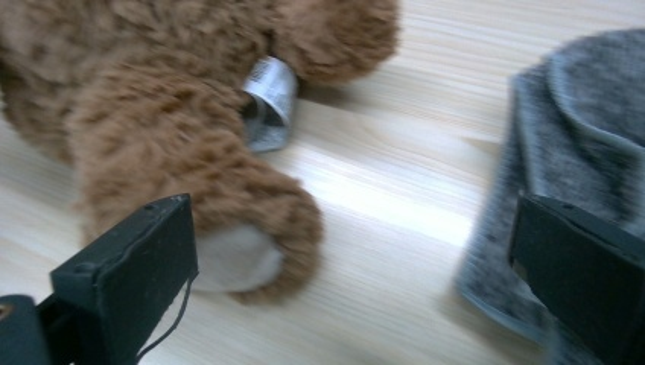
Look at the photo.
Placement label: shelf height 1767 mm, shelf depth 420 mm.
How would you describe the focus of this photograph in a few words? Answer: Soft and somewhat blurry
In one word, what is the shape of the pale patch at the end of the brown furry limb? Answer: Oval
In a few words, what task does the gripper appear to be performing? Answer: Handling soft items on a table
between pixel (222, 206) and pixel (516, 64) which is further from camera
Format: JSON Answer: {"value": "pixel (516, 64)"}
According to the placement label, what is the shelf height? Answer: The shelf height is 1767 mm.
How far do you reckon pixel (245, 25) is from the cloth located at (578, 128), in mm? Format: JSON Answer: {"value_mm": 167}
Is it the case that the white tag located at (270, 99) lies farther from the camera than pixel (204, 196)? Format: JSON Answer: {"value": true}
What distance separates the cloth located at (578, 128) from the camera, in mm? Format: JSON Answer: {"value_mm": 139}
